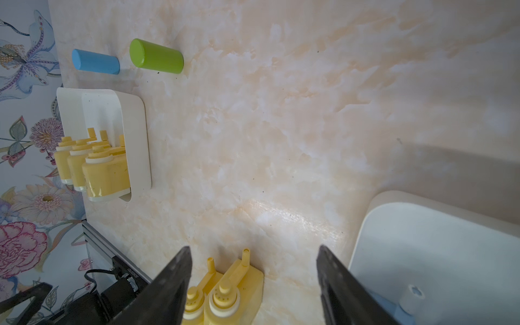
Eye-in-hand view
If this photo were cut into a left photo and a right photo, which one, left or right, would the small blue cylinder located at x=89, y=61 mostly fit into?
left
If the image were mistakenly rotated 180 degrees, which side of centre would the small blue cylinder located at x=89, y=61 land on, right or left?
right
Which side of centre would the green cylinder located at x=152, y=57 appear on in a copy of this photo wrongly mirrored left-to-right twice, right or left?
left
